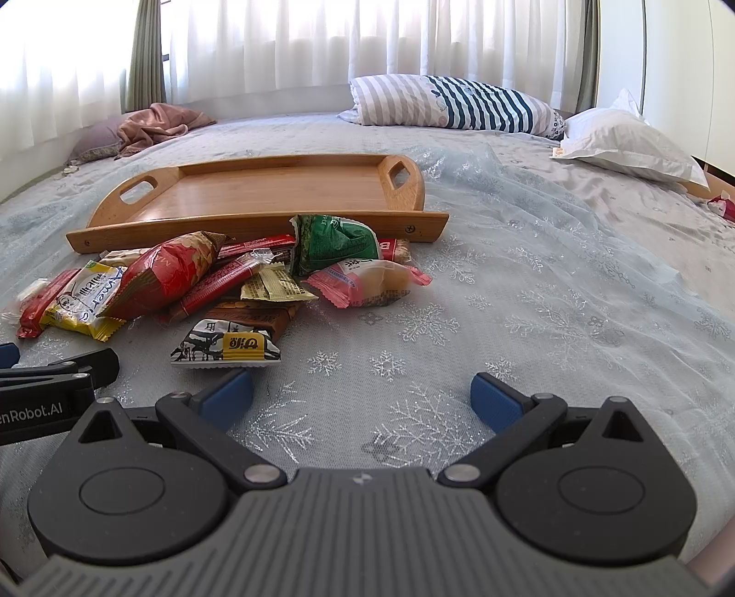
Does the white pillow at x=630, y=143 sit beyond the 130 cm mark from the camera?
No

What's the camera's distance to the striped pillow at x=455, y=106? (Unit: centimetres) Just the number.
110.5

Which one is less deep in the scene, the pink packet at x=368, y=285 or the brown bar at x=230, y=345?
brown bar

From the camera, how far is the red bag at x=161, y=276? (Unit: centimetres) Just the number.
16.3

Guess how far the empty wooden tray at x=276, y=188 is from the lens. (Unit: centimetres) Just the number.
37.8

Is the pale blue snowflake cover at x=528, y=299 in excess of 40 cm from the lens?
No

